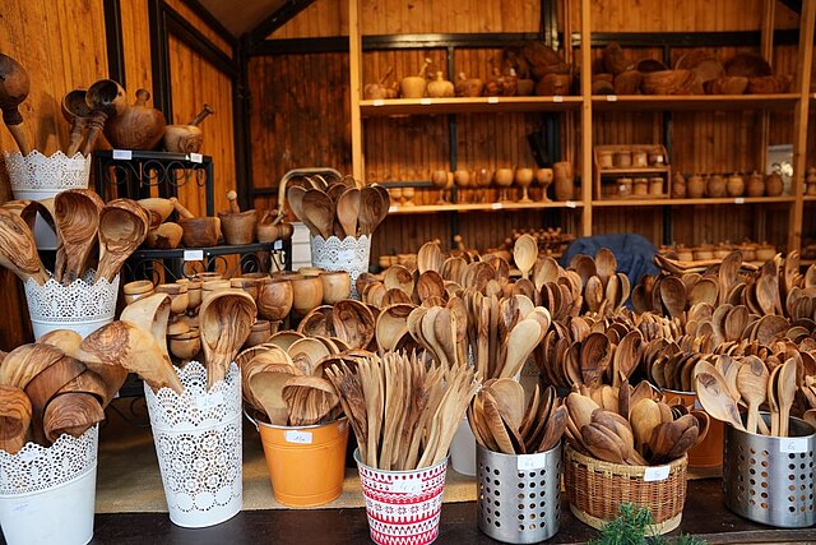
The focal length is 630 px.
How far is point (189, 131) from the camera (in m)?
2.008
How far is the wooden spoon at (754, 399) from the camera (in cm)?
90.5
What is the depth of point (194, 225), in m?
1.500
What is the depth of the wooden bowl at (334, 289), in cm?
136.9
